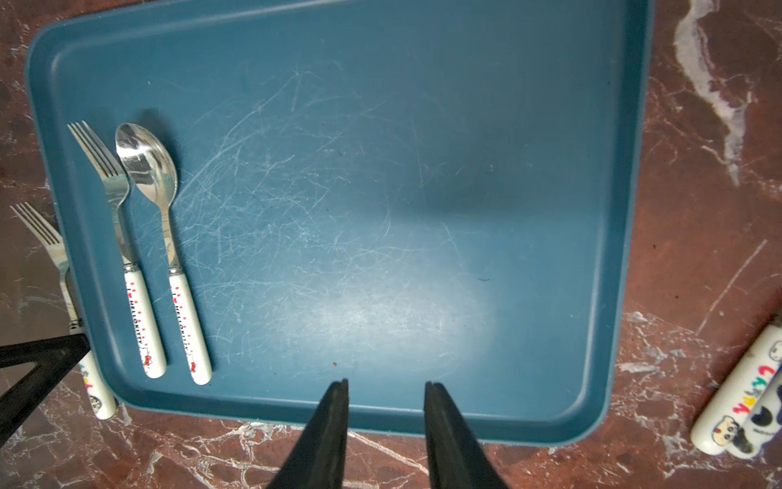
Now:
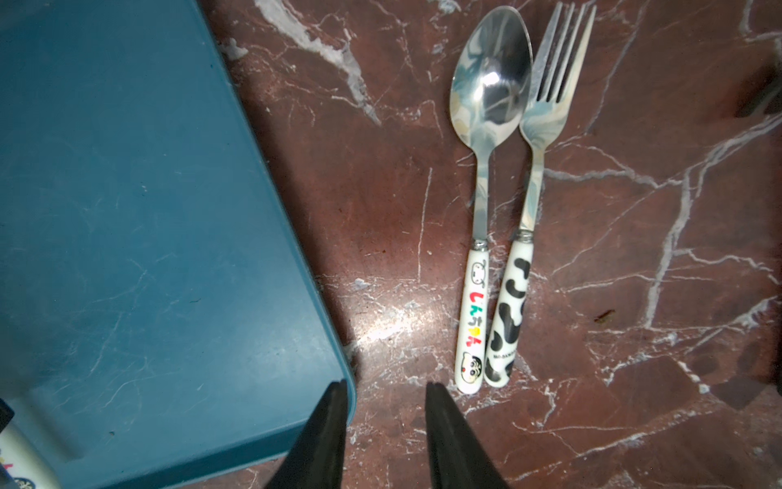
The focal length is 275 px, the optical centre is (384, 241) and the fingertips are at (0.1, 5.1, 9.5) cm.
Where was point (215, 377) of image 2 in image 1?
[463, 352]
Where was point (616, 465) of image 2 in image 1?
out of view
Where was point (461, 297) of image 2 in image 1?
[735, 363]
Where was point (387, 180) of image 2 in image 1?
[715, 236]
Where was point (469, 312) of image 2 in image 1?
[751, 382]
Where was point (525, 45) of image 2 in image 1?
out of view
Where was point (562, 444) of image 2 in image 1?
out of view
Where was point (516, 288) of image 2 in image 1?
out of view
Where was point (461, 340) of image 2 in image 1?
[723, 403]
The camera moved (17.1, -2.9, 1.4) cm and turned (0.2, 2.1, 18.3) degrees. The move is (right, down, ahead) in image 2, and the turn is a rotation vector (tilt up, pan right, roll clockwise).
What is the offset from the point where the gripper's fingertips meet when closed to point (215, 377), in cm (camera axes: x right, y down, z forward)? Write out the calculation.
In image 1: (463, 352)
Lens distortion: small
With the camera's turn undone = (463, 352) rotated by (-0.2, -2.1, -18.3) degrees = (483, 323)
Shift in x = 483 - 215 = 268 px
Pixels from centre = 483 - 384 = 99 px
Depth = (focal length × move right - pixels from centre × move ahead) / shift = (275 × 17.1 - 99 × 1.4) / 268 = (4702.5 - 138.6) / 268 = 4563.9 / 268 = 17.0 cm
Right of the camera ≈ -10.5 cm
Down from the camera ≈ 7.9 cm
From the fingertips = (right, down, depth) - fingertips = (-10.5, 7.9, 17.0) - (0.1, 5.1, 9.5) = (-10.6, 2.8, 7.5) cm
Between the fingers? no
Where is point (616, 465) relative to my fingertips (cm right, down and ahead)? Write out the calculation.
In image 1: out of view, so can't triangulate
Depth ≈ 18.0 cm
Right of the camera ≈ 15.3 cm
Down from the camera ≈ 13.8 cm
From the fingertips = (right, down, depth) - fingertips = (15.3, 13.8, 18.0) - (0.1, 5.1, 9.5) = (15.2, 8.7, 8.5) cm
Between the fingers? no
